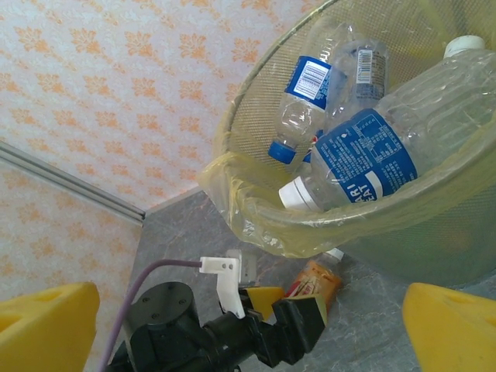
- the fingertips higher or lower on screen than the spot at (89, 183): lower
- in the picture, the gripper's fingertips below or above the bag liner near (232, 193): below
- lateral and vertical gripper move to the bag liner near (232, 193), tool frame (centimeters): left by 1.6; down by 5.1
